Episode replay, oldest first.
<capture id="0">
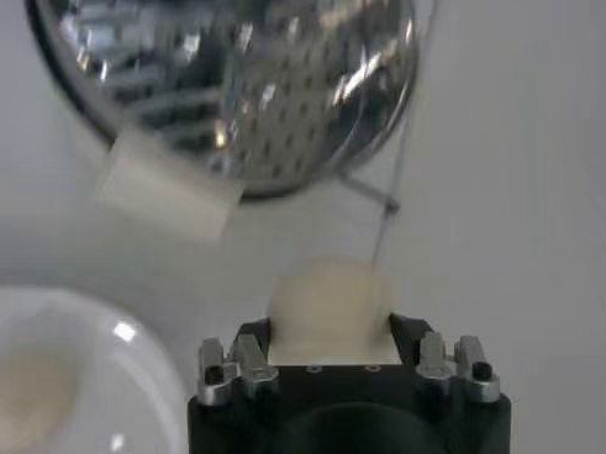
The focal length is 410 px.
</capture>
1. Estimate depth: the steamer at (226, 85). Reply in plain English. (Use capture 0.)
As far as I can tell, the steamer at (226, 85) is 34.3 cm from the camera.
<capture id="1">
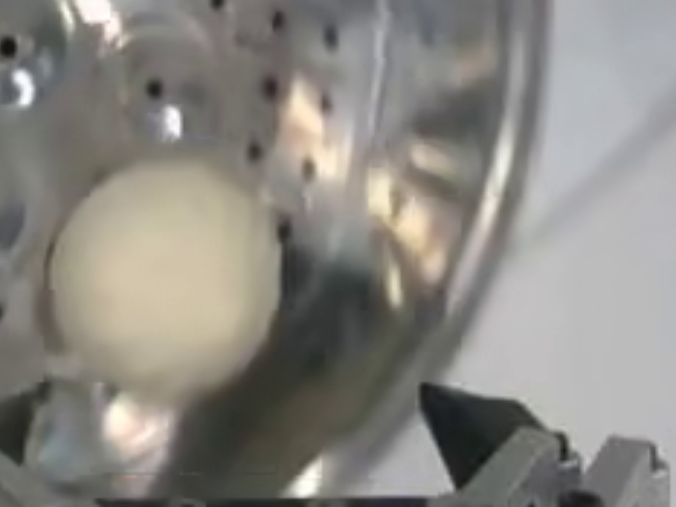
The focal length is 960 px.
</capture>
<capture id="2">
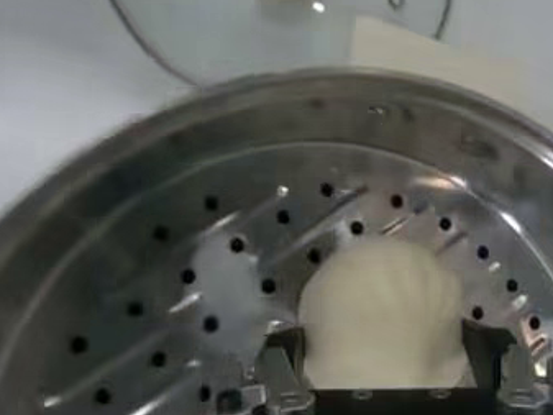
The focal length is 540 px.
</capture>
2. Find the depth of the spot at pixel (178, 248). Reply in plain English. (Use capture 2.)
The camera is separated from the spot at pixel (178, 248) by 24.4 cm.
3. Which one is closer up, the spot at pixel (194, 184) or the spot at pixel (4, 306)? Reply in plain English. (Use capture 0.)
The spot at pixel (194, 184) and the spot at pixel (4, 306) differ in depth, and the closer of them is the spot at pixel (194, 184).
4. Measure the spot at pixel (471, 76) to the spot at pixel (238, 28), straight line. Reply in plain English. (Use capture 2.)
Measured point to point, the spot at pixel (471, 76) and the spot at pixel (238, 28) are 24.1 cm apart.
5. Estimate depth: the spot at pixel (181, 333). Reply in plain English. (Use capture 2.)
The spot at pixel (181, 333) appears at a camera distance of 23.8 cm.
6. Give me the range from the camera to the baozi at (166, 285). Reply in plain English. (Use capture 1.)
Seen from the camera, the baozi at (166, 285) lies at a depth of 28.5 cm.
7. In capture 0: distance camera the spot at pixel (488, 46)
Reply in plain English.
The estimated depth of the spot at pixel (488, 46) from the camera is 73.1 cm.
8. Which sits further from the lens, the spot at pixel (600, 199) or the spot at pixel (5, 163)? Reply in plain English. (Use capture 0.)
Seen from the camera, of the spot at pixel (5, 163) and the spot at pixel (600, 199) the further one is the spot at pixel (600, 199).
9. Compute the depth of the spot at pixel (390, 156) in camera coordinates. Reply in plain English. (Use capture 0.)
The spot at pixel (390, 156) sits 61.2 cm from the camera.
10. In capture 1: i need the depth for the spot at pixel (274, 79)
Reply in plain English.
The spot at pixel (274, 79) is at a depth of 32.8 cm.
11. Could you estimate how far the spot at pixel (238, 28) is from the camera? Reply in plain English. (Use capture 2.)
The camera is separated from the spot at pixel (238, 28) by 41.9 cm.
